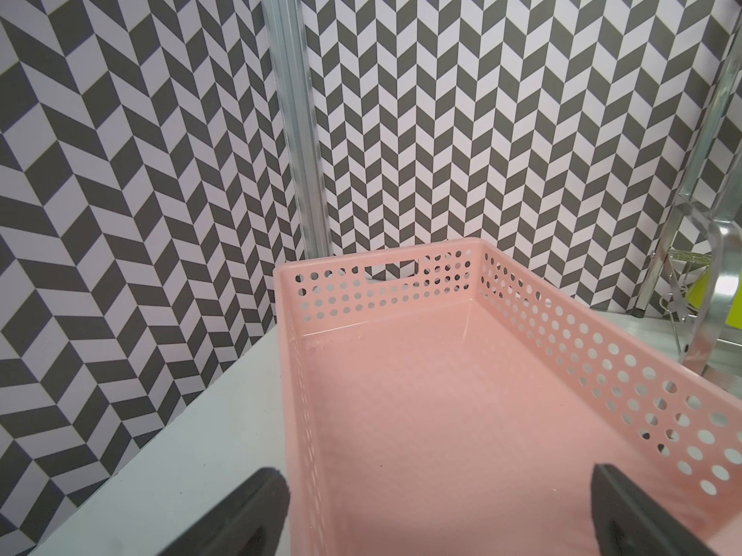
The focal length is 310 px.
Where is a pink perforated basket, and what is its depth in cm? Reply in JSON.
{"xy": [474, 385], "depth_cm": 30.1}
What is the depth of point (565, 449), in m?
0.25
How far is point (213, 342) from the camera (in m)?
0.37
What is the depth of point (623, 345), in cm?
24.8
